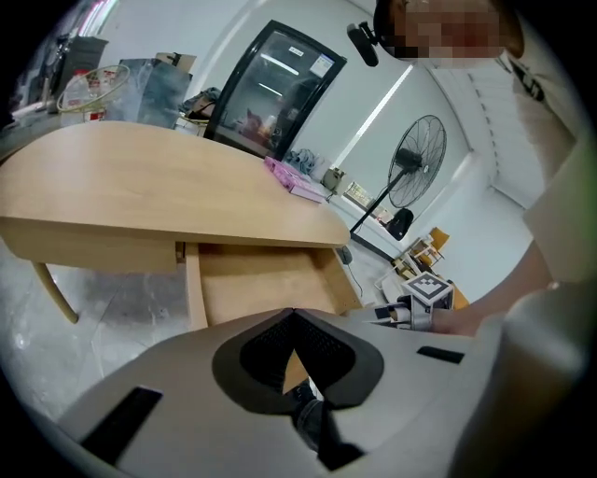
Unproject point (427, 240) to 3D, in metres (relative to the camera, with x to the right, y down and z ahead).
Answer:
(2.153, 0.016, 1.818)

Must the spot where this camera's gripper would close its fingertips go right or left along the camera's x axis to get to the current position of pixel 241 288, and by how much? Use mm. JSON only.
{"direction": "left", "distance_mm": 106}

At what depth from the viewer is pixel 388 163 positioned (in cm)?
147.8

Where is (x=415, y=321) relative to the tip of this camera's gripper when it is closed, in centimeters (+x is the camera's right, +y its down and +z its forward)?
(14.7, 5.3, 2.5)

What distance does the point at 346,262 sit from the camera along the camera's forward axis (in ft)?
4.22

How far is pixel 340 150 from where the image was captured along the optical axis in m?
1.43

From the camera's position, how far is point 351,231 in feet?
4.37

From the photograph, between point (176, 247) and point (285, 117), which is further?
point (285, 117)

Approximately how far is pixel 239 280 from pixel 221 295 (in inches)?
1.69

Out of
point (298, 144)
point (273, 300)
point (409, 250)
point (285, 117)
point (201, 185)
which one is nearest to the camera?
point (201, 185)

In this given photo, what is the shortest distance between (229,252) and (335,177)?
142.2 cm

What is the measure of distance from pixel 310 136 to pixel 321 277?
5.090 feet

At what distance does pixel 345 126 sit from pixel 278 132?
3.952 feet

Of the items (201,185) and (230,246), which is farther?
(230,246)

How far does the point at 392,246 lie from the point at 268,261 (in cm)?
240.6

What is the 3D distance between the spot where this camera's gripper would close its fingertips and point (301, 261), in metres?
0.27

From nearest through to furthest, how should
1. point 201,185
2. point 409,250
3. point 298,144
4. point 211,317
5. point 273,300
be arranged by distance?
1. point 211,317
2. point 201,185
3. point 273,300
4. point 298,144
5. point 409,250

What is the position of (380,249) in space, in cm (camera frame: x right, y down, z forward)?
(135.2, 16.7, 207.6)

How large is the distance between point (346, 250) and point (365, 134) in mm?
1350

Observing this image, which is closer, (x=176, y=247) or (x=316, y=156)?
(x=176, y=247)

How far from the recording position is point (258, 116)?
0.51 m

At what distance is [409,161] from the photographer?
850 millimetres

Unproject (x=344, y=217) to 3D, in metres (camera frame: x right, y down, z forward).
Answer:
(0.603, -0.280, 1.693)

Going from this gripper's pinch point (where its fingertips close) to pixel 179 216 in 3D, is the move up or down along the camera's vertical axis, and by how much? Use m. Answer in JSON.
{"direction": "up", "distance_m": 0.081}

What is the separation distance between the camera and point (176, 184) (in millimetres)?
168

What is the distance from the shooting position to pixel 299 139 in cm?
134.2

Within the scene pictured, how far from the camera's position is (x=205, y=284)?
0.653 ft
